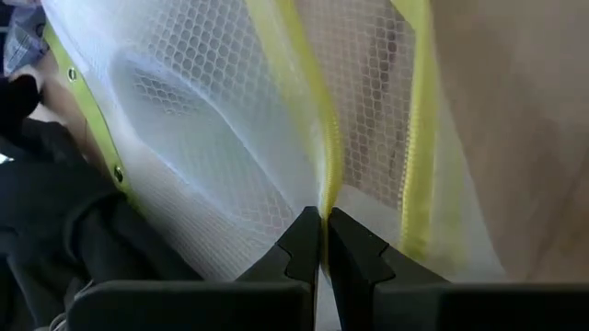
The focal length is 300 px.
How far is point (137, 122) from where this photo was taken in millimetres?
193

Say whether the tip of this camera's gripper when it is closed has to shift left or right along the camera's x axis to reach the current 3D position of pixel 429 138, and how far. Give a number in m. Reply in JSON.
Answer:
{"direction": "right", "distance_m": 0.036}

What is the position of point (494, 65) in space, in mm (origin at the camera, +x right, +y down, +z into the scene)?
(63, -33, 94)

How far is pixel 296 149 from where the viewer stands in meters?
0.130

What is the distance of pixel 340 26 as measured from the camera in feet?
0.385

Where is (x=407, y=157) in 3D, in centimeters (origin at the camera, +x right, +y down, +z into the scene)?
(4.0, -0.4, 10.9)

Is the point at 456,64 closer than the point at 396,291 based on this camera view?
No

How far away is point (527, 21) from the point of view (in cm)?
8.8

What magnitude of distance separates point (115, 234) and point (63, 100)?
6.59 inches

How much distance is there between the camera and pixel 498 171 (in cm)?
9.5

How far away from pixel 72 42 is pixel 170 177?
143 millimetres

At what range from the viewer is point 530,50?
8.9cm

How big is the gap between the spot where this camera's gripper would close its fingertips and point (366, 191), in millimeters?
22

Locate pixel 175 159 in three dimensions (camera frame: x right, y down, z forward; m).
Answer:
(-0.073, -0.005, 0.179)

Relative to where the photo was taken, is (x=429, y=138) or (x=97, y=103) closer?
(x=429, y=138)

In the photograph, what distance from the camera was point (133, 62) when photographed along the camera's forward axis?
0.582ft

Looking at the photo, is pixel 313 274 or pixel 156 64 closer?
pixel 313 274

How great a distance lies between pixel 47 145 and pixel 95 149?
3.2 cm

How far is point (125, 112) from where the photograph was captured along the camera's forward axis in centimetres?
19.9

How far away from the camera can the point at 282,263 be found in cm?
6.4

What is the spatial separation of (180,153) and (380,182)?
119mm

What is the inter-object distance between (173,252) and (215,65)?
0.118m

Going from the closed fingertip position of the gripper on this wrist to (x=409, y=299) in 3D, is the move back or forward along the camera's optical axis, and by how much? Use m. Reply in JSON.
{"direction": "back", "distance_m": 0.063}

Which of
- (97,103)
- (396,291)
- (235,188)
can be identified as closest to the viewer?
(396,291)

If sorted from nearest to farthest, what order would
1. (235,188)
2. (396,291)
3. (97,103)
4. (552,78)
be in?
(396,291), (552,78), (235,188), (97,103)

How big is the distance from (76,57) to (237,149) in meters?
0.176

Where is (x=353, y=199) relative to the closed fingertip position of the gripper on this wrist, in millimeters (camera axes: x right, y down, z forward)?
(13, -6, 11)
